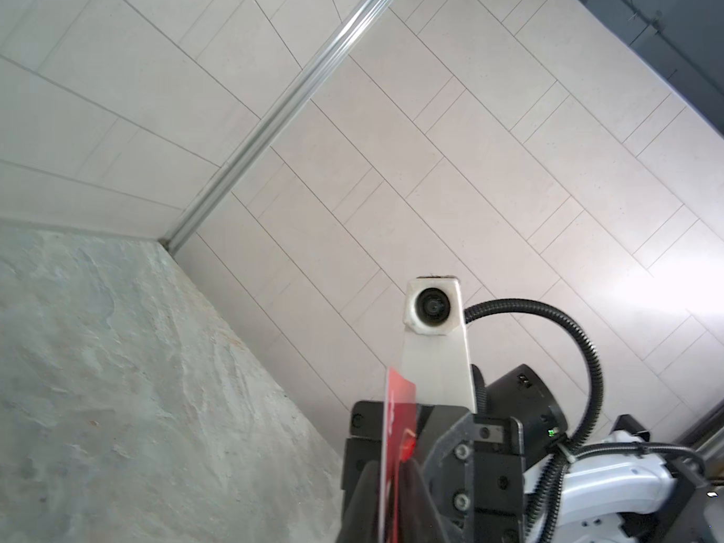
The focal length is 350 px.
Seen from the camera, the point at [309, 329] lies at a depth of 79.6 centimetres.
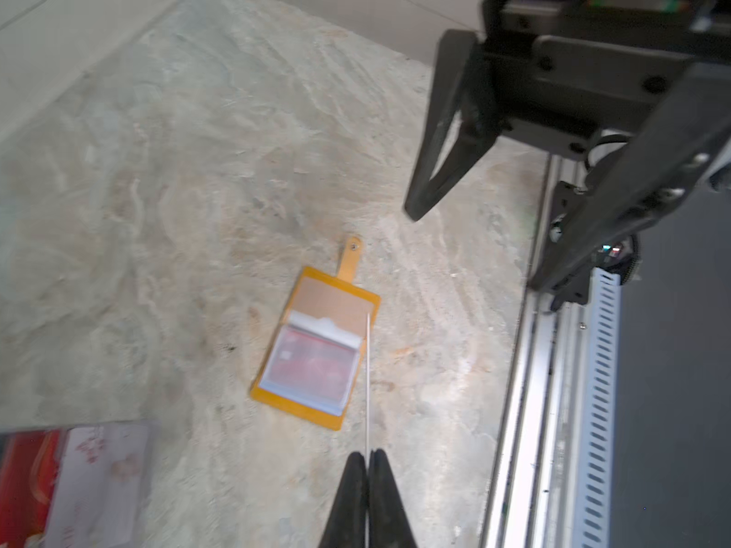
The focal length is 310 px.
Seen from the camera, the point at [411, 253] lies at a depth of 43.6 centimetres.
